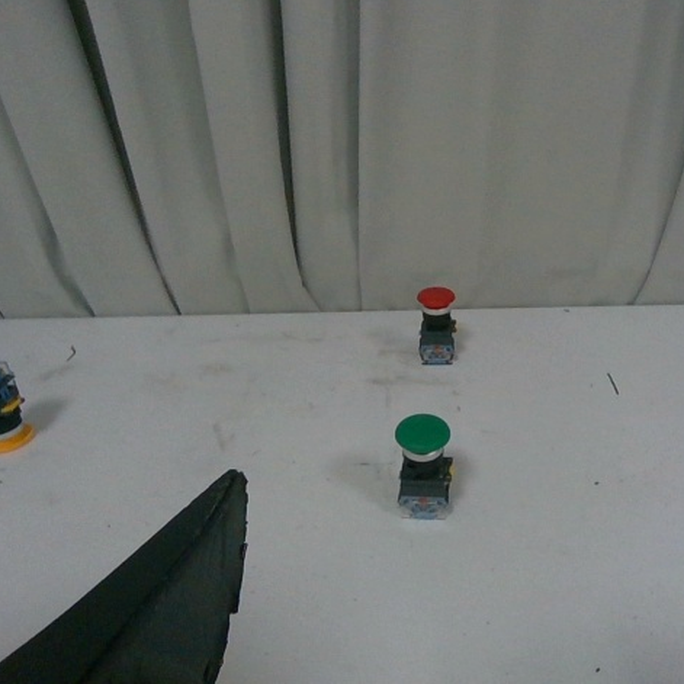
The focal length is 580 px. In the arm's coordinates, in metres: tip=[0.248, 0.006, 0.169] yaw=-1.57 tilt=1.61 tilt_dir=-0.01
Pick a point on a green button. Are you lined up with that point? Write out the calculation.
Green button: pixel (423, 433)
Where the gripper would land, going straight down: below the image
Offset right in the image ≈ -0.006 m
Offset up in the image ≈ 0.244 m
Image right, in the arm's axes = (cos(yaw), sin(yaw)) = (cos(-1.57), sin(-1.57)) = (0.001, -1.000)
Image up, in the arm's axes = (-sin(yaw), cos(yaw)) = (1.000, 0.001)
Move = offset right × image right + offset up × image up = -0.006 × (0.001, -1.000) + 0.244 × (1.000, 0.001) = (0.244, 0.006) m
Target = tip + move = (0.248, 0.006) + (0.244, 0.006) = (0.492, 0.012) m
Distance to move = √(0.244² + 0.006²) = 0.244 m
Lined up (within 0.02 m)? 0.244 ≥ 0.02, so no
